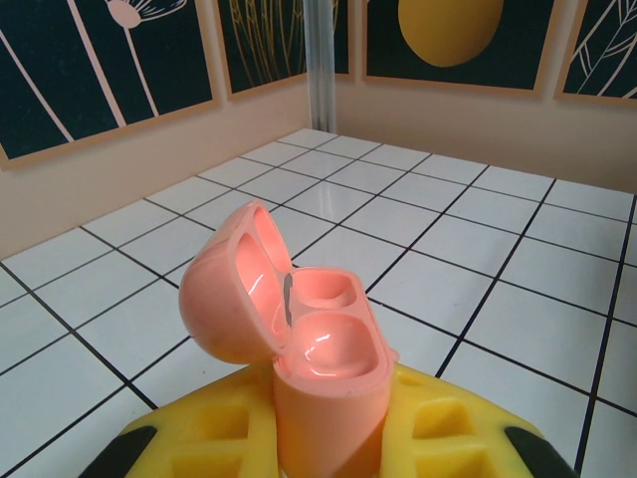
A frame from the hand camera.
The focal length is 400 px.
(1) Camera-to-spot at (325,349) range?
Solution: ~7.6 cm
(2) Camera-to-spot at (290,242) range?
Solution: ~48.2 cm
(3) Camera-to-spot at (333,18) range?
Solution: ~77.0 cm
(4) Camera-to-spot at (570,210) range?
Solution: ~51.3 cm
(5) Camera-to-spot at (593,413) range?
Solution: ~27.7 cm
